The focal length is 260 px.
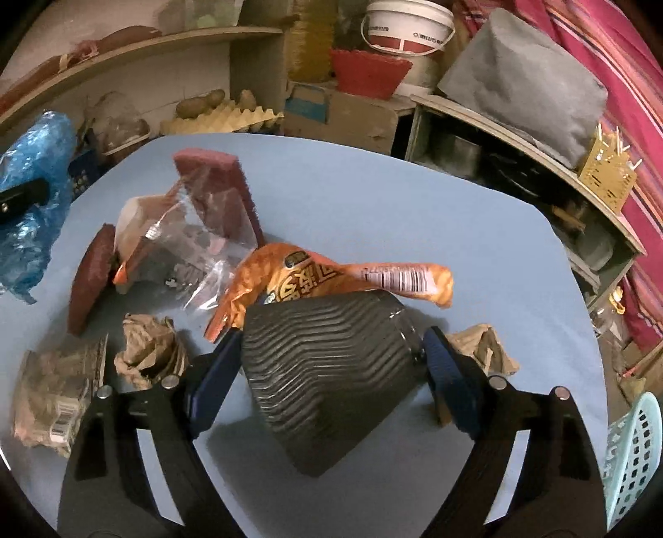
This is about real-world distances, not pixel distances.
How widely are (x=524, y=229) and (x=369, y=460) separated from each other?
31.6 cm

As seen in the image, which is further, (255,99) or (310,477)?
(255,99)

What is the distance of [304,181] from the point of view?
26.6 centimetres

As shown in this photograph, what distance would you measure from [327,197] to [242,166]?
12.1 centimetres

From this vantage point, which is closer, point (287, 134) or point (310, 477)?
point (310, 477)

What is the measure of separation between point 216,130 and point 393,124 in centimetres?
41.9

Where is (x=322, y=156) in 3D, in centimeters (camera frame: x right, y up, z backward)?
(-1.1, 13.7, -30.7)

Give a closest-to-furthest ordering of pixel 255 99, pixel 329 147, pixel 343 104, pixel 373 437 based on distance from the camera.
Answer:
1. pixel 373 437
2. pixel 329 147
3. pixel 343 104
4. pixel 255 99

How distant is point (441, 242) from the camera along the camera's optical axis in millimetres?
223

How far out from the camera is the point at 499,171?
1.822 feet

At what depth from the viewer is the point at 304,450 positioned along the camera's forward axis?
0.080 meters

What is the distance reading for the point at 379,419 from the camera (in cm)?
9.1

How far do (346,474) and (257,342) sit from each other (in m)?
0.084

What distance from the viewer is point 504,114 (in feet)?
1.595

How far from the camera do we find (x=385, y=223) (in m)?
0.232

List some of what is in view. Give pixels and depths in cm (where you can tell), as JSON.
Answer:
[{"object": "clear plastic bag", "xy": [194, 248]}, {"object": "flattened paper package", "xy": [54, 393]}, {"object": "pale teal basket", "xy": [630, 447]}, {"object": "dark ribbed paper cup", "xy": [331, 373], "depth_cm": 9.2}, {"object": "orange snack wrapper", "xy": [315, 282], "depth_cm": 12.5}]

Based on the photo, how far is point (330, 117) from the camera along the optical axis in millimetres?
576

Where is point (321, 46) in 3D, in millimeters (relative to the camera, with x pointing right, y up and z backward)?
(-32, 706, -608)
